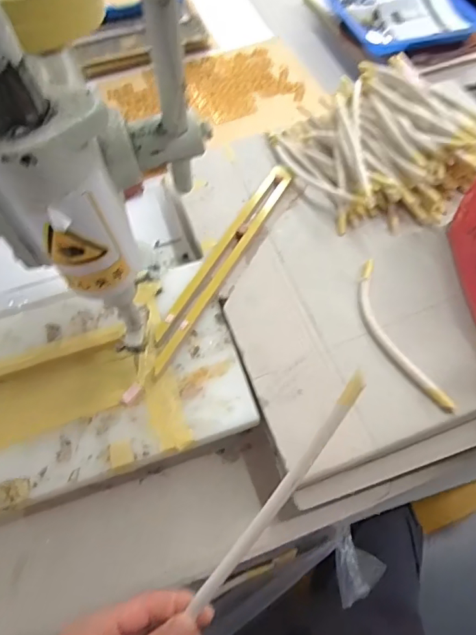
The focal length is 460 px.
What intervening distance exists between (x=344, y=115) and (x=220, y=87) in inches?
11.87

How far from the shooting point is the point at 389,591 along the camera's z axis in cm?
58.1

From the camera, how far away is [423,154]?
0.509m

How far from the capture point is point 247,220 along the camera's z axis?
0.537 m

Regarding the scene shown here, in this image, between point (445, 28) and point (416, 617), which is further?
point (445, 28)

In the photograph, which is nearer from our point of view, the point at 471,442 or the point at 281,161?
the point at 471,442

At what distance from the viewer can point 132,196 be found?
2.102 feet

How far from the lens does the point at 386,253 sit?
504 mm

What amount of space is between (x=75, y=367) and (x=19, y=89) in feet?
0.980

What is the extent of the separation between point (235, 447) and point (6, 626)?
0.243 meters

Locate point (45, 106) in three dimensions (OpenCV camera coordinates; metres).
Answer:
(-0.100, -0.110, 0.240)

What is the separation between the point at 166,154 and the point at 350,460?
0.295 metres

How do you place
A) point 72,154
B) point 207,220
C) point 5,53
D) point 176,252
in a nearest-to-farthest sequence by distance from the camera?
point 5,53 < point 72,154 < point 207,220 < point 176,252

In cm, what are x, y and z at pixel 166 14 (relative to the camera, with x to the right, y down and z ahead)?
(-3.3, -14.1, 21.0)

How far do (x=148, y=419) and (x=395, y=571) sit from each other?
1.318 ft

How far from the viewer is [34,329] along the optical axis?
493 mm

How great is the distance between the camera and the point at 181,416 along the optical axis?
0.434 meters

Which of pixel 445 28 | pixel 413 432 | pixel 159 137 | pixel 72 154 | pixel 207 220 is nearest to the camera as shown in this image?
pixel 72 154

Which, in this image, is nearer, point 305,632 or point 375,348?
point 375,348

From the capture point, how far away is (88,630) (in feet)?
0.986

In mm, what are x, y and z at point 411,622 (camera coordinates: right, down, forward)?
(212, 370, 563)

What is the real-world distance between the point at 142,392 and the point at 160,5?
328 mm

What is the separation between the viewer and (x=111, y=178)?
1.013 feet
